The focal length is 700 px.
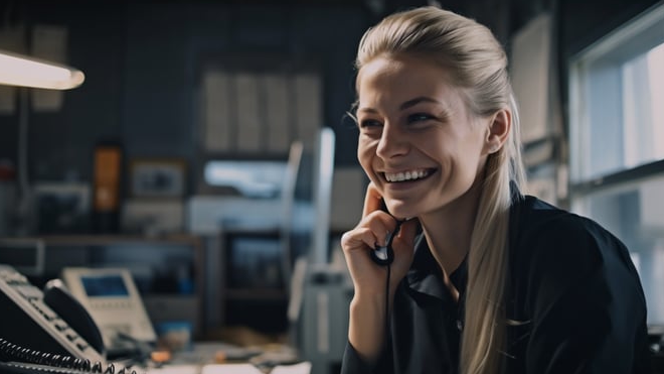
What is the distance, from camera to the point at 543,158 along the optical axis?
10.1 ft

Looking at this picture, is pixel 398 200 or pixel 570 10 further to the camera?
pixel 570 10

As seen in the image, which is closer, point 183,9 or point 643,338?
point 643,338

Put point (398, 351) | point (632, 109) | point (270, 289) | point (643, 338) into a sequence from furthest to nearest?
point (270, 289) > point (632, 109) > point (398, 351) > point (643, 338)

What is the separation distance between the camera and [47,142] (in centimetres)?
488

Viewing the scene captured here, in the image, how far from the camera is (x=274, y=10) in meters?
5.09

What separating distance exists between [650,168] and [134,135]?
3.65 metres

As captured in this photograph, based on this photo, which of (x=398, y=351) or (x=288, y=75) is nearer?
(x=398, y=351)

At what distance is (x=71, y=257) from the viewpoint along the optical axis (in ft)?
14.5

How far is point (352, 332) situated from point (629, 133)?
6.33 ft

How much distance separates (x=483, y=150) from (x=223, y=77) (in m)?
4.03

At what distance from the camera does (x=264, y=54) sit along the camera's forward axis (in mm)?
4989

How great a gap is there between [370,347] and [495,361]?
24cm

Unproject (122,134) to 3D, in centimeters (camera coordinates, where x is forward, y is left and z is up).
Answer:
(490, 148, 37)

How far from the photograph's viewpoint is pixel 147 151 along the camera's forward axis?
4902 mm

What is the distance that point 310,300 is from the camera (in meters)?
2.56

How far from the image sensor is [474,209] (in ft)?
3.79

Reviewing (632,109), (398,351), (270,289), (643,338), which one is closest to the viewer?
(643,338)

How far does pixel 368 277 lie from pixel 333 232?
3.51 metres

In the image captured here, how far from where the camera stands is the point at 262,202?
486cm

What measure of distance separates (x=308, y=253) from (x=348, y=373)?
1432mm

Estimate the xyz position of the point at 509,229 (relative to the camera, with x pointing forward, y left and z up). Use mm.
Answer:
(1074, -274, -65)

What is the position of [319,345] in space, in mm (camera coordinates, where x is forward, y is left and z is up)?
(2508, 45, -570)
